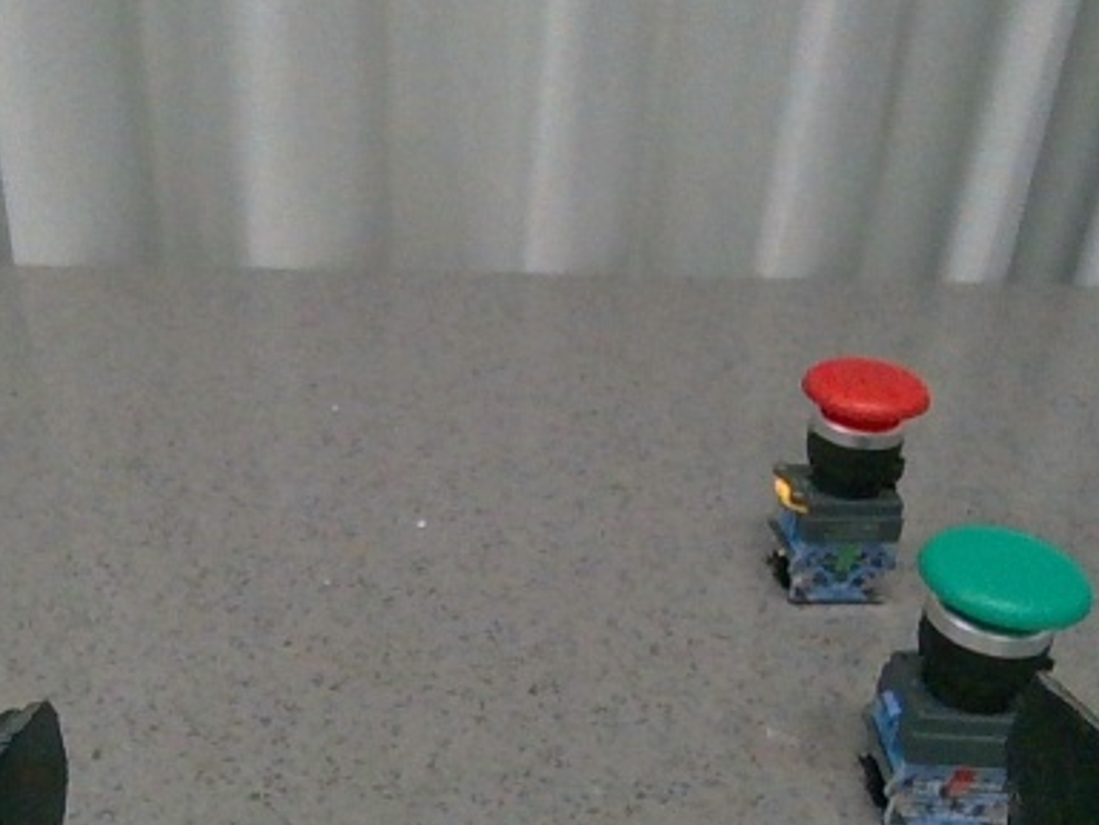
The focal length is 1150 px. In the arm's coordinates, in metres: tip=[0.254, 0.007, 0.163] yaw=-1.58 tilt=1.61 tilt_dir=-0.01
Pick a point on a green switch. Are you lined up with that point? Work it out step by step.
Green switch: at (974, 680)
Spot straight below the gripper: below the picture
Gap right in the picture ≈ 0.128 m
Gap up in the picture ≈ 0.139 m
Picture right, in the arm's axes = (cos(yaw), sin(yaw)) = (cos(-1.58), sin(-1.58)) = (-0.009, -1.000)
Picture up, in the arm's axes = (-sin(yaw), cos(yaw)) = (1.000, -0.009)
Move = gap right × picture right + gap up × picture up = 0.128 × (-0.009, -1.000) + 0.139 × (1.000, -0.009) = (0.138, -0.129) m
New position = tip + move = (0.254, 0.007) + (0.138, -0.129) = (0.392, -0.122) m
Length of the move = √(0.138² + (-0.129)²) = 0.189 m
Lined up (within 0.02 m)? 0.189 ≥ 0.02, so no
